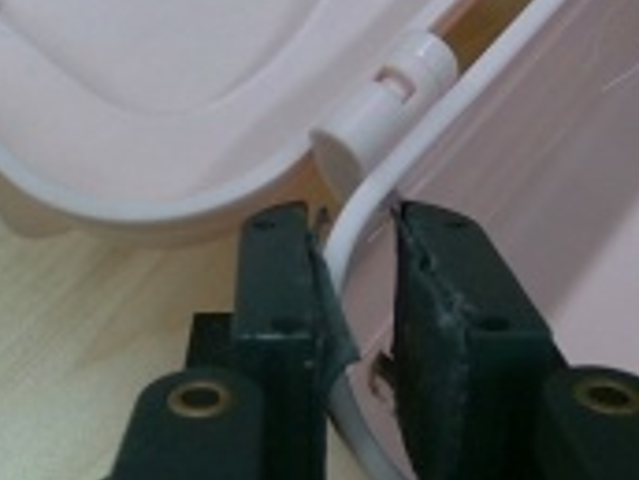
nearest pick (point (x=258, y=221), point (x=135, y=377)): Point (x=258, y=221).
z offset point (x=68, y=254) from point (x=599, y=444): 159 mm.
dist point (x=135, y=377) to point (x=302, y=437): 145 mm.
point (x=68, y=403) or point (x=414, y=139) nearer camera: Point (x=414, y=139).
camera range to point (x=302, y=437): 77 mm.
